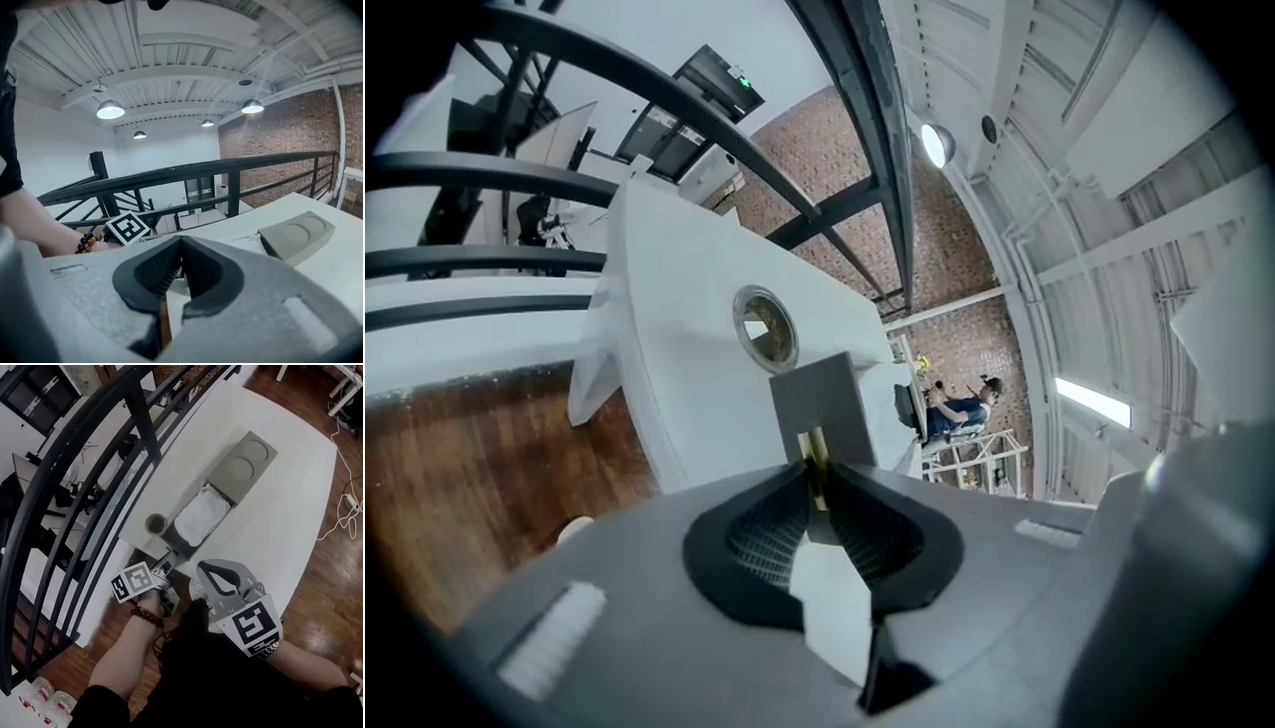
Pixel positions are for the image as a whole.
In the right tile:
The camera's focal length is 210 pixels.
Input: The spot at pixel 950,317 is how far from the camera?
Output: 276.2 centimetres from the camera.
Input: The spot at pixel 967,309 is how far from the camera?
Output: 265.2 centimetres from the camera.
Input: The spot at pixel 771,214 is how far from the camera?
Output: 346.6 centimetres from the camera.
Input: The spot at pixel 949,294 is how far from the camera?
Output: 274.7 centimetres from the camera.
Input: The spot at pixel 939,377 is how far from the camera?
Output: 294.9 centimetres from the camera.
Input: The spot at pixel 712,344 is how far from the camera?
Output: 12.0 centimetres from the camera.
